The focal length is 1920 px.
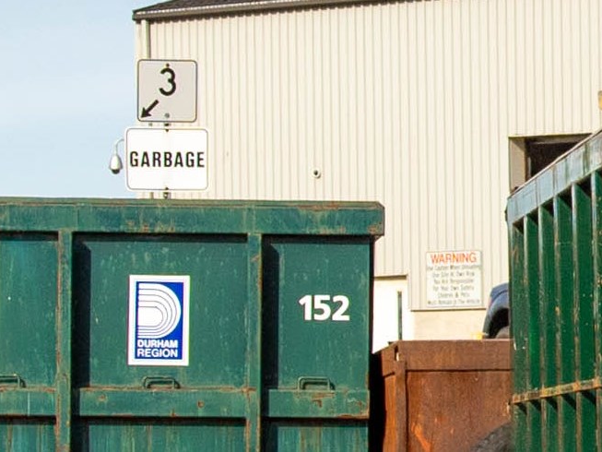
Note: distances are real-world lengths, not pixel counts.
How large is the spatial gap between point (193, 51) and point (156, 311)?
22.2 m

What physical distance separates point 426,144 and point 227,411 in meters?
21.0

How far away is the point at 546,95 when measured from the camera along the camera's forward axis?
91.3 feet

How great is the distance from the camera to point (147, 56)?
29.8m

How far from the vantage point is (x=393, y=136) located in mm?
28998

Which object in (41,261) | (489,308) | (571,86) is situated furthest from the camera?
(571,86)

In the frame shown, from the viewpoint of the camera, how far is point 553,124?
27.8m

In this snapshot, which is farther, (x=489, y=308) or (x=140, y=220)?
(x=489, y=308)

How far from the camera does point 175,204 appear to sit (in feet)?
26.5

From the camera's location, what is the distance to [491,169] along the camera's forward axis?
28.4m

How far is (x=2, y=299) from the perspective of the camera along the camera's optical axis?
26.2ft

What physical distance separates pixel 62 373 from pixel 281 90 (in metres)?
21.7

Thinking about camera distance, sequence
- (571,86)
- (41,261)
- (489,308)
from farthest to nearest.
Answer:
(571,86)
(489,308)
(41,261)

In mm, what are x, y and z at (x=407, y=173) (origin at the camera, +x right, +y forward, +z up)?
(1603, 28966, 788)

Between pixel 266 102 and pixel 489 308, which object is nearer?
pixel 489 308

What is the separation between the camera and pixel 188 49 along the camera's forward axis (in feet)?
98.8

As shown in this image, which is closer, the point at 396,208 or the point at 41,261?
the point at 41,261

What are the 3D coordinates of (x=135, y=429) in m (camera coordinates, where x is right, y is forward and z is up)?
(-0.70, 8.03, -0.85)

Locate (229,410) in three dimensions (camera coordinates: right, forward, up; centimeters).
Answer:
(-30, 801, -77)

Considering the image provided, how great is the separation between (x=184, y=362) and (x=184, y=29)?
22.4 meters

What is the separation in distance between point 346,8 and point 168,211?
21164mm

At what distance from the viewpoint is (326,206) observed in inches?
320

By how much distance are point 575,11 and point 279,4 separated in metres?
4.52
